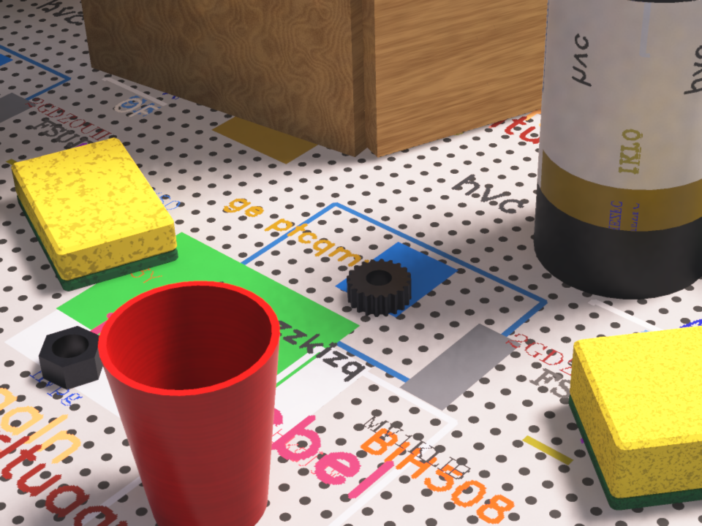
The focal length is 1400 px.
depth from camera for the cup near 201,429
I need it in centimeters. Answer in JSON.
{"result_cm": 50.4}
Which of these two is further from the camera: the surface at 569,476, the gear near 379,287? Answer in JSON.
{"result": "gear near 379,287"}
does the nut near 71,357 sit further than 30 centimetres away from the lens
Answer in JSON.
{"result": true}
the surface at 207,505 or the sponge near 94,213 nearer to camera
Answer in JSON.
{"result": "surface at 207,505"}
